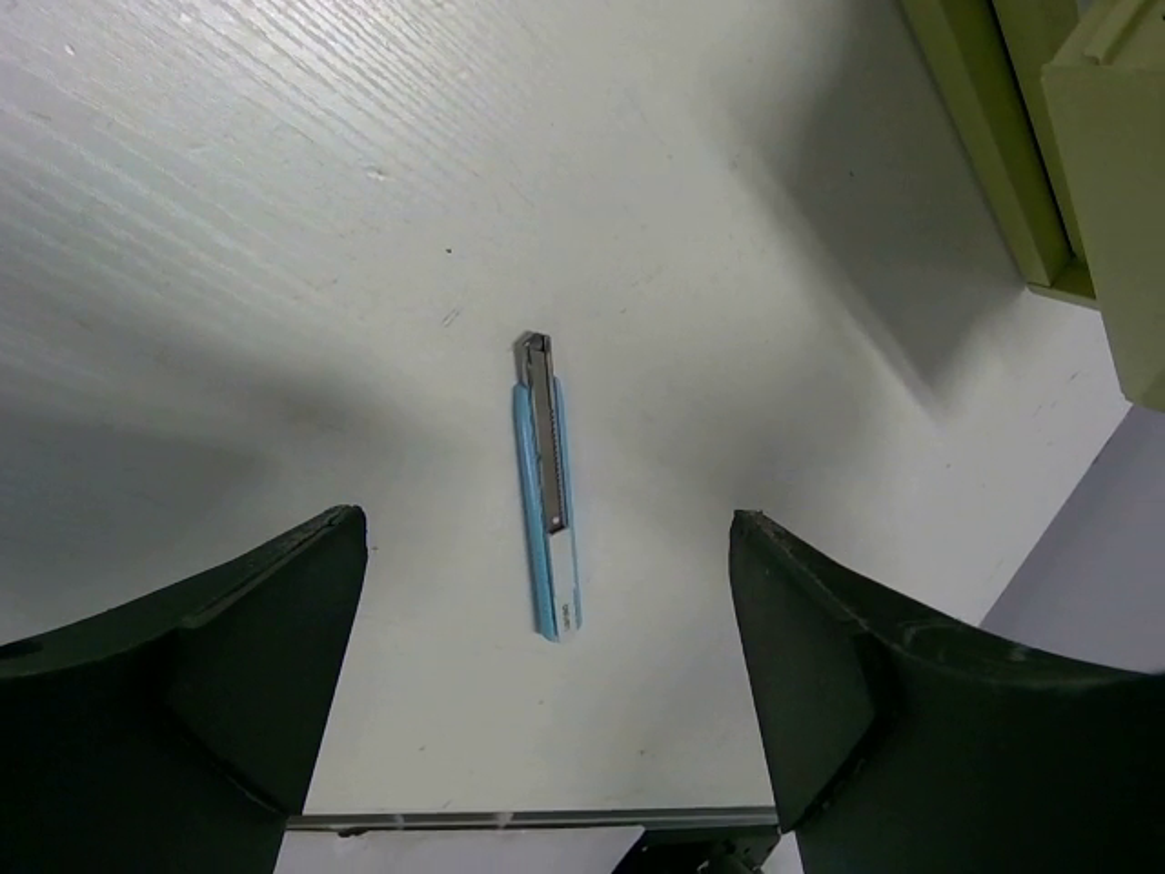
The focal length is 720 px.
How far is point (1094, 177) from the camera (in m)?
0.222
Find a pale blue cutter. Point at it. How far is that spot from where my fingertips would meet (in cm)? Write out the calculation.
Where the fingertips would meet: at (543, 524), depth ≈ 14.9 cm
Pale blue cutter: at (539, 410), depth ≈ 25.7 cm
Forward = object depth - fingertip depth = 25.7 - 14.9 = 10.8 cm
Right of the fingertips ≈ -0.5 cm
Down from the fingertips ≈ -2.9 cm
Distance = √(forward² + right² + down²) = √(10.8² + (-0.5)² + (-2.9)²) = 11.2 cm
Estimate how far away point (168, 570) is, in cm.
21.1
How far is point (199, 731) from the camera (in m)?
0.085
